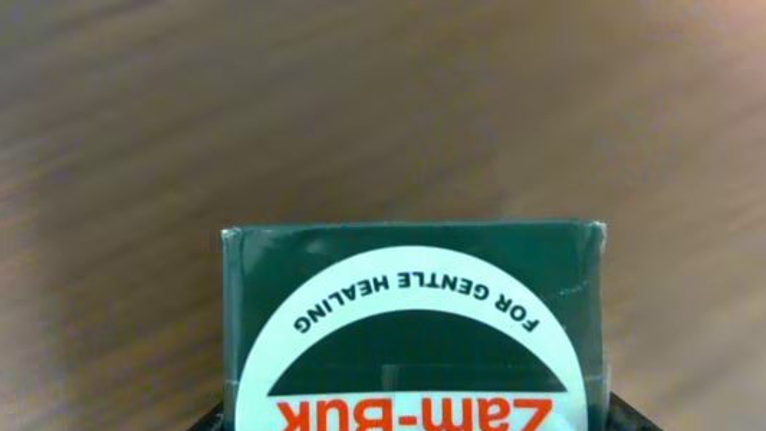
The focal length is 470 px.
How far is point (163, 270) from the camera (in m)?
0.093
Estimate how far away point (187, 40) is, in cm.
9.0
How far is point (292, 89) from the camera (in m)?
0.096
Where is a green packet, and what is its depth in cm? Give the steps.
Location: (417, 388)
Endpoints: (224, 372), (603, 368)
Span in the image = √((603 - 224)² + (372 - 368)²) = 379 px
Physical span ≈ 6.1 cm
Distance = focal length × physical span / span in the image = 470 × 6.1 / 379 = 7.6 cm
